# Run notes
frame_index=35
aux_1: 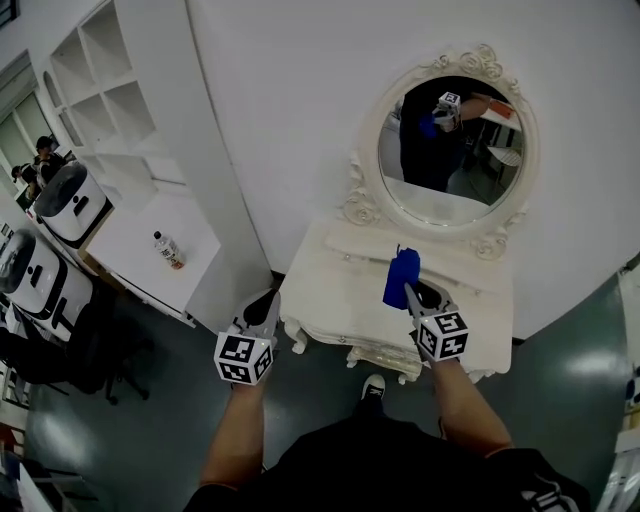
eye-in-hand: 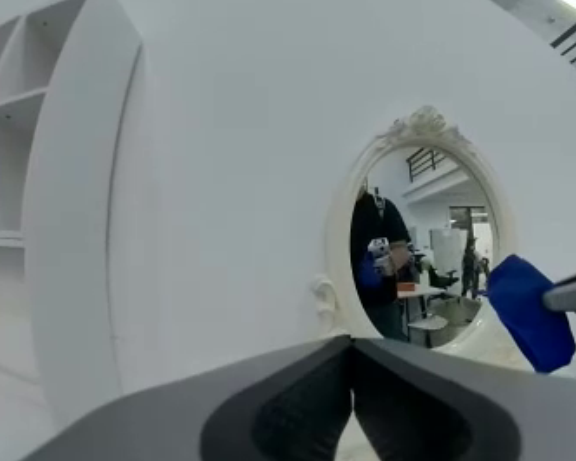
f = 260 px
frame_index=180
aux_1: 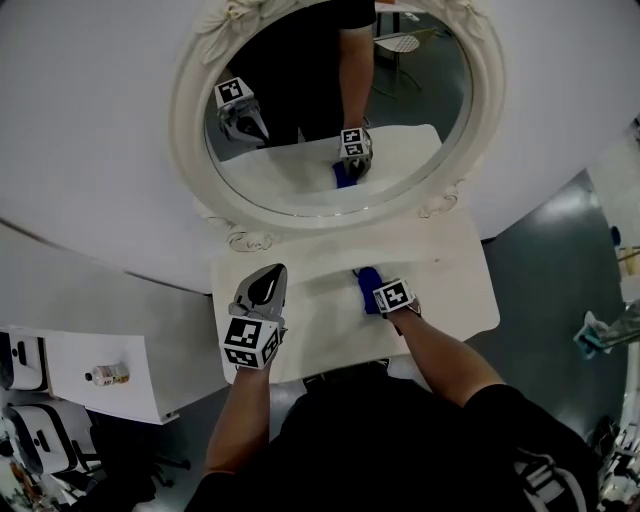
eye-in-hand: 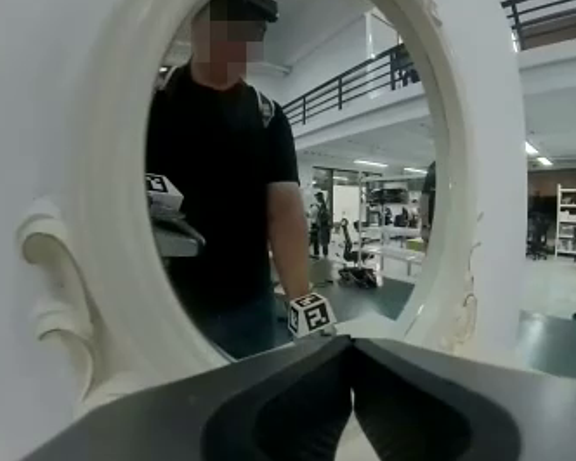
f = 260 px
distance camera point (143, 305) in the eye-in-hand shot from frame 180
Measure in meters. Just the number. 0.172
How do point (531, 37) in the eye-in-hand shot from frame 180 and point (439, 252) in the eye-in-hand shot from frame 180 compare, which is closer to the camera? point (439, 252) in the eye-in-hand shot from frame 180
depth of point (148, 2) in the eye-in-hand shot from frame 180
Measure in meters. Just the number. 0.148
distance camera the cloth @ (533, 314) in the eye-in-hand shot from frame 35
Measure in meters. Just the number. 0.210
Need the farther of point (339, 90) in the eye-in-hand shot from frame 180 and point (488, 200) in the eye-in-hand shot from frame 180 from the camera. point (339, 90) in the eye-in-hand shot from frame 180
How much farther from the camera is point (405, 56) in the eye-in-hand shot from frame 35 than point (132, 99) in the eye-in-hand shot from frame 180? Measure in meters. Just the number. 0.519
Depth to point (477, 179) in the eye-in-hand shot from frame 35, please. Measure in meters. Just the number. 0.629
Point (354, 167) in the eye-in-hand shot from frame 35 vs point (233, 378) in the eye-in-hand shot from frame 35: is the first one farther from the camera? yep
